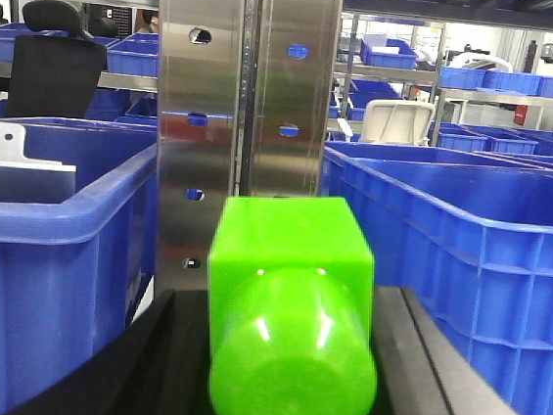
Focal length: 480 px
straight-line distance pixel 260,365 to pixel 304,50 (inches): 9
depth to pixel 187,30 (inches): 11
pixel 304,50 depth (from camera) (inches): 11
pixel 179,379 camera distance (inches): 4
